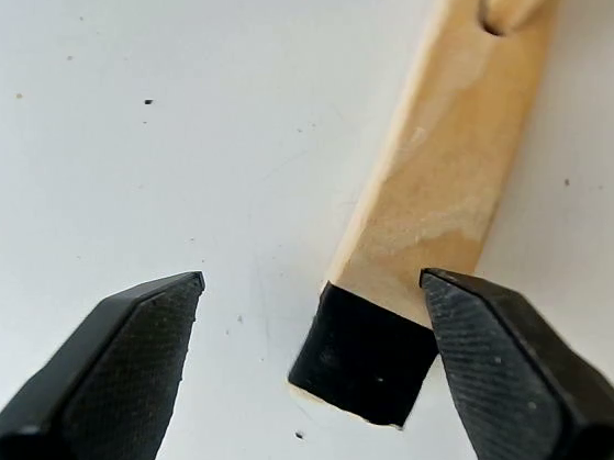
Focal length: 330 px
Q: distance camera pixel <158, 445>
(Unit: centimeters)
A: 7.0 cm
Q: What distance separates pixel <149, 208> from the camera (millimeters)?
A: 116 mm
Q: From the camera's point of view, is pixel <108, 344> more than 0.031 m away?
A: yes
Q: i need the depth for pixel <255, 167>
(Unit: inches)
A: 4.7 in
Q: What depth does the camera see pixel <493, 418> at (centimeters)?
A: 6.3 cm
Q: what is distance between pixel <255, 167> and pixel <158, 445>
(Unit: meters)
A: 0.087 m
